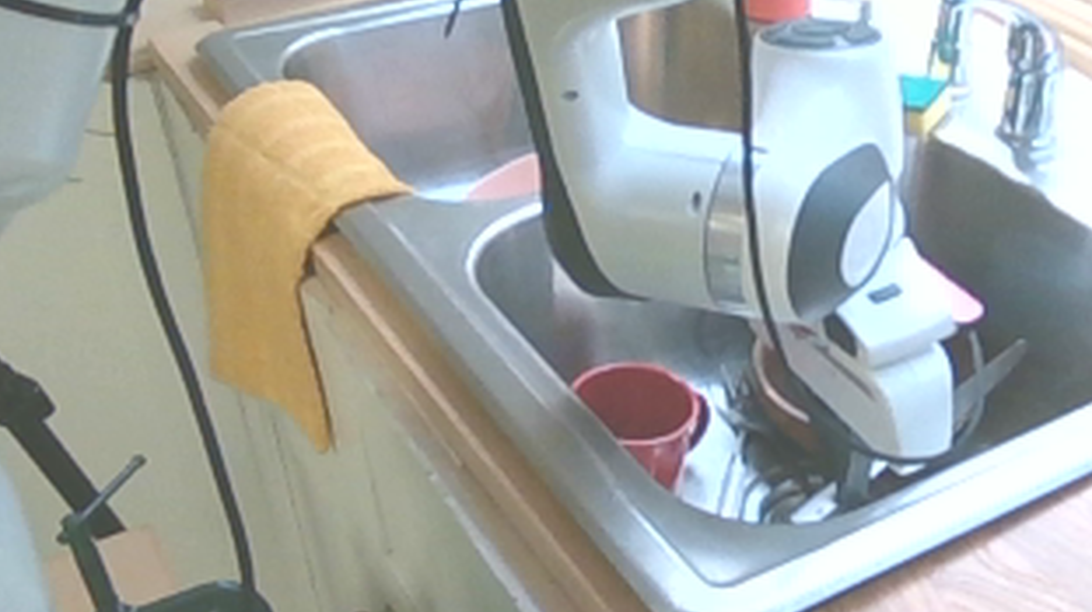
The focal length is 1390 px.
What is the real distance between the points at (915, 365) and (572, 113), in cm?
24.6
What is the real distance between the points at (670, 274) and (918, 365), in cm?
16.5
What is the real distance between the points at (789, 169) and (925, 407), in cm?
18.3
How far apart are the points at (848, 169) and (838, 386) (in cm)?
18.9
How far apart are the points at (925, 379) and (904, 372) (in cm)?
1.3
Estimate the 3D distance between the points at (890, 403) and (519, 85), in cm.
27.3
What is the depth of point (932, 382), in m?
0.802
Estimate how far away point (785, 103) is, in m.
0.716
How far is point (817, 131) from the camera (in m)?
0.711
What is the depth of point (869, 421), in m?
0.840
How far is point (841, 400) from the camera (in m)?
0.866
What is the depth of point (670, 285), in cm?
73.3
